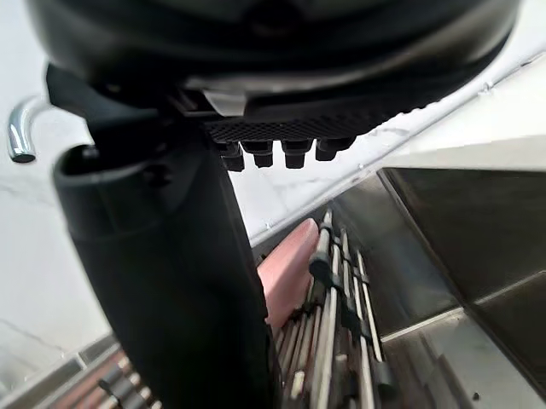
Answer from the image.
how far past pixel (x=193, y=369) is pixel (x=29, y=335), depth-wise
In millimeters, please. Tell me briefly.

678 mm more distance.

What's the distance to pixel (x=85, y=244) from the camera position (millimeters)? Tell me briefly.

The depth is 50 mm.

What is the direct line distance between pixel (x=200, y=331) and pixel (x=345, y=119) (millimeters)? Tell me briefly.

The distance is about 63 mm.

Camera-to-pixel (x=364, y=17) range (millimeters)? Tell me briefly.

The depth is 41 mm.

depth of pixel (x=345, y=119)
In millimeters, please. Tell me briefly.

I'd say 67 mm.

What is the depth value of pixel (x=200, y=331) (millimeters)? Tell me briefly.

About 61 mm.

